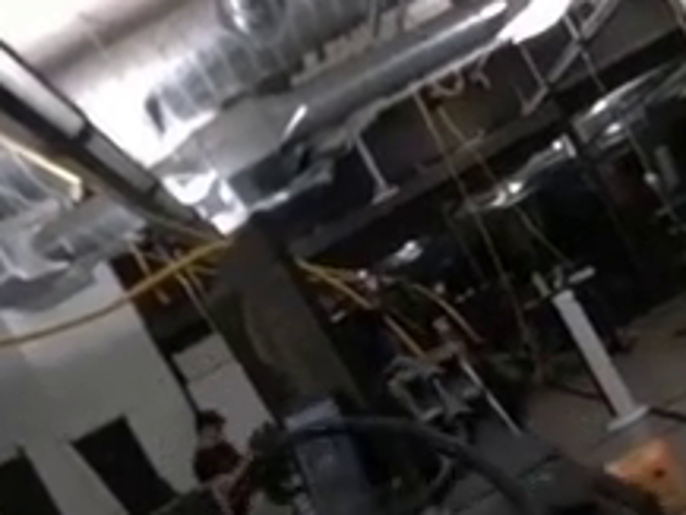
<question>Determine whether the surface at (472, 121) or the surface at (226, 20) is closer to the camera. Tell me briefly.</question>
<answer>That would be the surface at (226, 20).</answer>
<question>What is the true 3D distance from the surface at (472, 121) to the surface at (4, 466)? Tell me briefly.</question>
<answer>Just about 3.06 m.</answer>
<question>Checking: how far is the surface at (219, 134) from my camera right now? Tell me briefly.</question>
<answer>Roughly 5.49 m from the viewpoint.</answer>
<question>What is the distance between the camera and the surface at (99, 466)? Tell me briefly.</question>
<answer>That's 5.28 m.</answer>
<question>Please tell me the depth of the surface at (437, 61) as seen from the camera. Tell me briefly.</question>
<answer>Close to 5.58 m.</answer>
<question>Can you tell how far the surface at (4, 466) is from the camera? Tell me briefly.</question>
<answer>5.34 m, roughly.</answer>
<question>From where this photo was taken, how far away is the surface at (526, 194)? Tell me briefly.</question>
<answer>Approximately 5.59 m.</answer>
